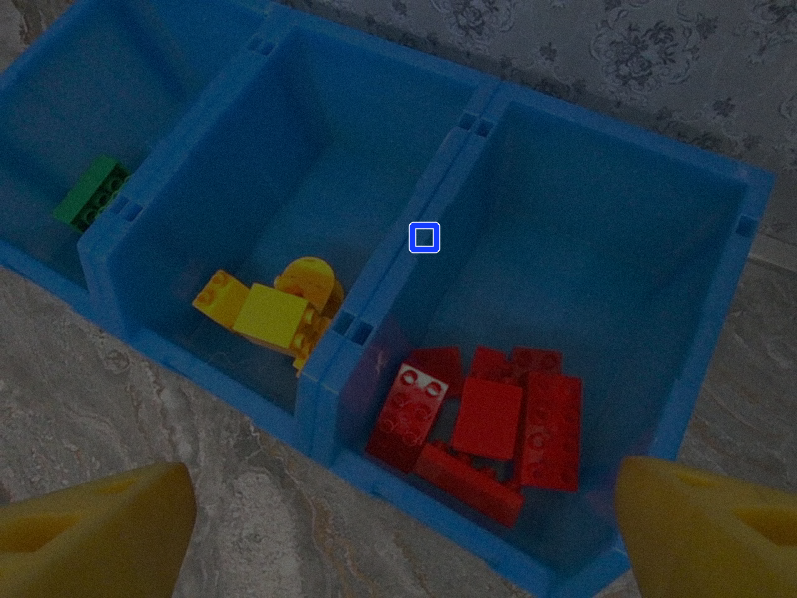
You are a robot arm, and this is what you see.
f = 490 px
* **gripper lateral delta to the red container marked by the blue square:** right: 1.2 centimetres
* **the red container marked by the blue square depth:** 25.1 centimetres
